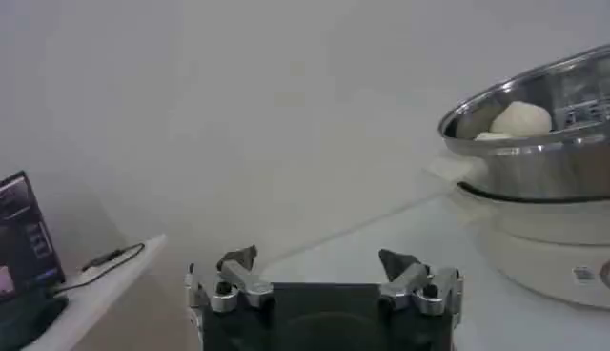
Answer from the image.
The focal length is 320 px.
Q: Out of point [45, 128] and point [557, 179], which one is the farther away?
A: point [45, 128]
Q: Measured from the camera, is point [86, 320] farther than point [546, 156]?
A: Yes
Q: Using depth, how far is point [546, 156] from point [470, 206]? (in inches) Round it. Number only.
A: 5
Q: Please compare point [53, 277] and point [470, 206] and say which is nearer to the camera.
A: point [470, 206]
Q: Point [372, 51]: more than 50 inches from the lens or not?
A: No
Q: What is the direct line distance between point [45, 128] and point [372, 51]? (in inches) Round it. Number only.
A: 30
